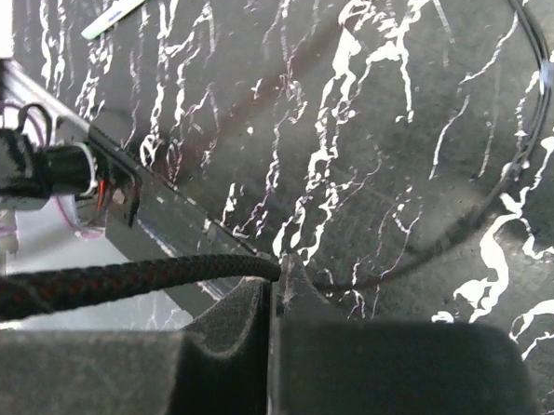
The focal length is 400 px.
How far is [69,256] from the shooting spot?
0.630m

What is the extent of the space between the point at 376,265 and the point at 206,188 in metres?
0.187

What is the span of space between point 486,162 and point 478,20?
80 mm

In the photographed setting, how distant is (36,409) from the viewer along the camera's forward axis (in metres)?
0.030

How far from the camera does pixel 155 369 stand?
0.108ft

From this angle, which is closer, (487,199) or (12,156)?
(487,199)

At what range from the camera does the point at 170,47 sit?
1.302 ft

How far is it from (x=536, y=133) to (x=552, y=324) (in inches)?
4.25

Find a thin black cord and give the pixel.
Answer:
[519, 165]

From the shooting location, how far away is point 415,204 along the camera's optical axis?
0.855 feet

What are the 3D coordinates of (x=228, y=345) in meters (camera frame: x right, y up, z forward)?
(-0.008, -0.022, 0.063)

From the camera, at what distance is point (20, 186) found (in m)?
0.429

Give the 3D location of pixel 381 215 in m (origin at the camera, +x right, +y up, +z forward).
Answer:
(0.073, -0.006, 0.278)

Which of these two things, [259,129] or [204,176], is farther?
[204,176]

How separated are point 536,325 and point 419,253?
78 mm

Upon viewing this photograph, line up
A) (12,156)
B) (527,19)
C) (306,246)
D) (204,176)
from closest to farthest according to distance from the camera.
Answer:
1. (527,19)
2. (306,246)
3. (204,176)
4. (12,156)

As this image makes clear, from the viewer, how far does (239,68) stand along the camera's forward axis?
34.4cm

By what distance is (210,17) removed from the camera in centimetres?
35.6
